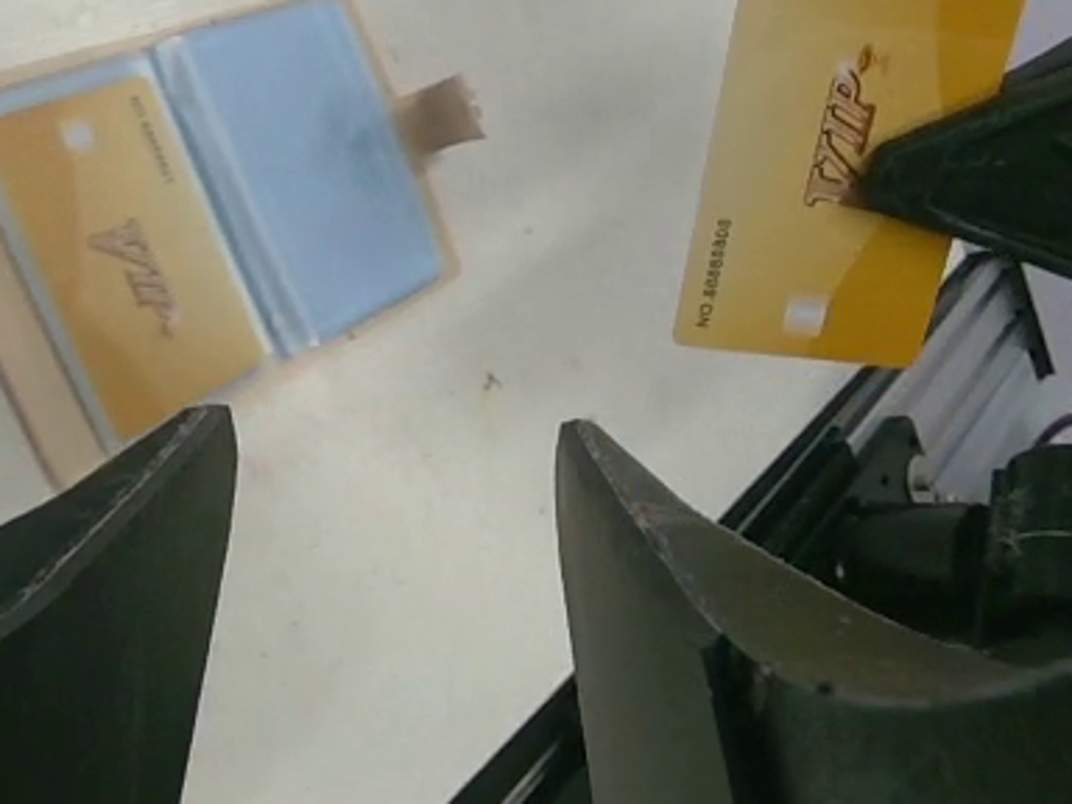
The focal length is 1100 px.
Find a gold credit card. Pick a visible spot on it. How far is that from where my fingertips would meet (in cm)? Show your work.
Where the fingertips would meet: at (390, 440), depth ≈ 14.9 cm
Gold credit card: at (118, 238), depth ≈ 28.7 cm
Forward = object depth − fingertip depth = 28.7 − 14.9 = 13.8 cm
Right of the fingertips ≈ -7.5 cm
Down from the fingertips ≈ -3.7 cm
Total distance = √(forward² + right² + down²) = √(13.8² + (-7.5)² + (-3.7)²) = 16.1 cm
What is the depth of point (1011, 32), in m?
0.208
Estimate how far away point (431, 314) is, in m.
0.366
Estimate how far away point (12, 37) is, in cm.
28.1
